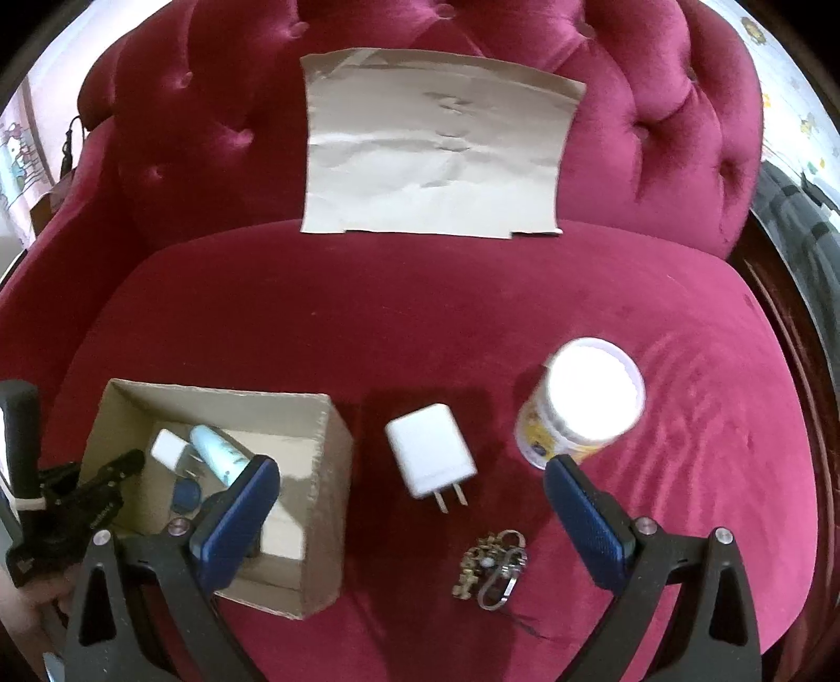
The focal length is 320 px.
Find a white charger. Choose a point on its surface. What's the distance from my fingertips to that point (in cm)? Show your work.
Where the fingertips would meet: at (416, 453), depth ≈ 12.9 cm
White charger: at (433, 455), depth ≈ 18.7 cm
Forward = object depth − fingertip depth = 18.7 − 12.9 = 5.8 cm
Right of the fingertips ≈ 1.1 cm
Down from the fingertips ≈ 1.8 cm
Straight-line distance = √(forward² + right² + down²) = √(5.8² + 1.1² + 1.8²) = 6.2 cm
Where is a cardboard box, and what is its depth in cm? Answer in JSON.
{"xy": [310, 555], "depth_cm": 12.2}
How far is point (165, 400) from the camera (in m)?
0.188
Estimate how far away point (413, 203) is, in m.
0.336
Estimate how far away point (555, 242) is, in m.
0.317
